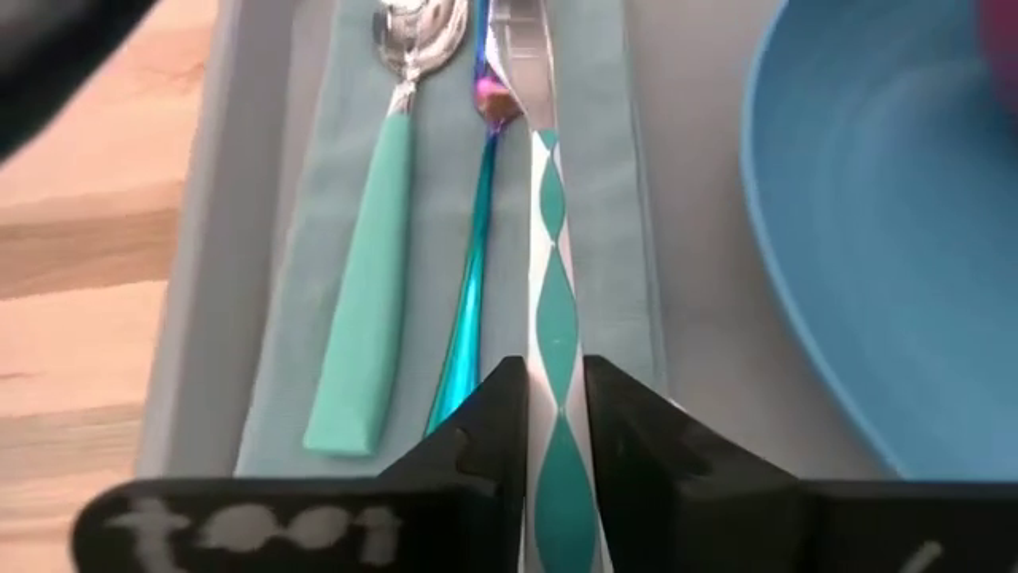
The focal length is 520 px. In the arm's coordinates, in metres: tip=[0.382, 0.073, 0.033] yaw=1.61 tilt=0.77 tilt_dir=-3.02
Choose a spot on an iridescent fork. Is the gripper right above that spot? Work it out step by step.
Iridescent fork: at (470, 303)
Spot straight below the gripper: (559, 381)
Offset right in the image: about -0.027 m
Offset up in the image: about 0.033 m
Image right, in the arm's axes = (cos(yaw), sin(yaw)) = (cos(1.61), sin(1.61)) = (-0.039, 0.999)
Image up, in the arm's axes = (-sin(yaw), cos(yaw)) = (-0.999, -0.039)
Move = offset right * image right + offset up * image up = -0.027 * (-0.039, 0.999) + 0.033 * (-0.999, -0.039) = (-0.032, -0.028) m
New position = tip + move = (0.382, 0.073) + (-0.032, -0.028) = (0.350, 0.045) m
Length of the move = sqrt((-0.032)^2 + (-0.028)^2) = 0.043 m
Lined up (within 0.02 m)? 0.043 >= 0.02, so no
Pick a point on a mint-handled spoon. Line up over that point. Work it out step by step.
Mint-handled spoon: at (374, 287)
Spot straight below the gripper: (559, 381)
Offset right in the image: about -0.056 m
Offset up in the image: about 0.038 m
Image right, in the arm's axes = (cos(yaw), sin(yaw)) = (cos(1.61), sin(1.61)) = (-0.039, 0.999)
Image up, in the arm's axes = (-sin(yaw), cos(yaw)) = (-0.999, -0.039)
Move = offset right * image right + offset up * image up = -0.056 * (-0.039, 0.999) + 0.038 * (-0.999, -0.039) = (-0.036, -0.057) m
New position = tip + move = (0.382, 0.073) + (-0.036, -0.057) = (0.346, 0.016) m
Length of the move = sqrt((-0.036)^2 + (-0.057)^2) = 0.067 m
Already lined up (within 0.02 m)? 0.067 >= 0.02, so no
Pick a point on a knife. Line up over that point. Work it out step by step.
Knife: at (549, 272)
Spot straight below the gripper: (559, 381)
Offset right in the image: about -0.001 m
Offset up in the image: about 0.018 m
Image right, in the arm's axes = (cos(yaw), sin(yaw)) = (cos(1.61), sin(1.61)) = (-0.039, 0.999)
Image up, in the arm's axes = (-sin(yaw), cos(yaw)) = (-0.999, -0.039)
Move = offset right * image right + offset up * image up = -0.001 * (-0.039, 0.999) + 0.018 * (-0.999, -0.039) = (-0.018, -0.002) m
New position = tip + move = (0.382, 0.073) + (-0.018, -0.002) = (0.364, 0.071) m
Length of the move = sqrt((-0.018)^2 + (-0.002)^2) = 0.018 m
Already lined up (within 0.02 m)? 0.018 < 0.02, so yes
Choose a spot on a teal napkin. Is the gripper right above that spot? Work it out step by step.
Teal napkin: at (611, 239)
Spot straight below the gripper: (559, 381)
Offset right in the image: about 0.018 m
Offset up in the image: about 0.054 m
Image right, in the arm's axes = (cos(yaw), sin(yaw)) = (cos(1.61), sin(1.61)) = (-0.039, 0.999)
Image up, in the arm's axes = (-sin(yaw), cos(yaw)) = (-0.999, -0.039)
Move = offset right * image right + offset up * image up = 0.018 * (-0.039, 0.999) + 0.054 * (-0.999, -0.039) = (-0.055, 0.016) m
New position = tip + move = (0.382, 0.073) + (-0.055, 0.016) = (0.327, 0.089) m
Length of the move = sqrt((-0.055)^2 + 0.016^2) = 0.057 m
Lined up (within 0.02 m)? 0.057 >= 0.02, so no
